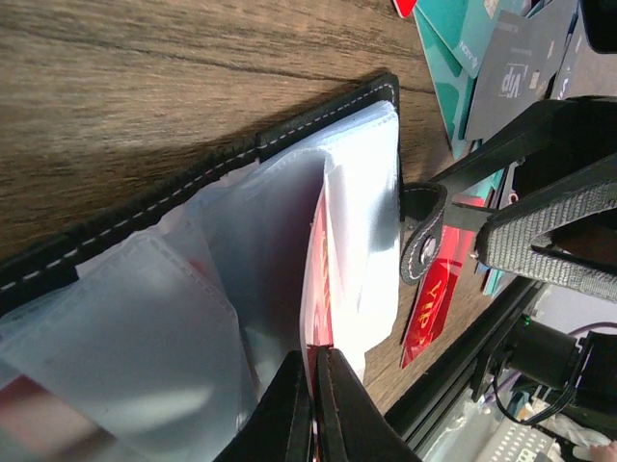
Input: The red credit card at (323,279) nearer to the lens than the spot at (134,146)? Format: JSON
Output: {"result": false}
Input: From the red credit card at (323,279), how far is the spot at (232,379)? [millimeters] Format: JSON
Output: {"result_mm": 33}
Input: Need to know the nearer one: the spot at (493,237) or the spot at (151,264). Format: JSON
Output: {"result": "spot at (151,264)"}
Input: Guess how far the spot at (167,232) is from the lens. [millimeters] Format: JSON
Output: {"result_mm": 71}
Input: Estimate the camera's range to the spot at (208,285). [millimeters] Format: JSON
Output: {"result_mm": 78}
Input: So how far is the spot at (208,285) from the spot at (134,146)? [millimeters] Format: JSON
Output: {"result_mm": 30}
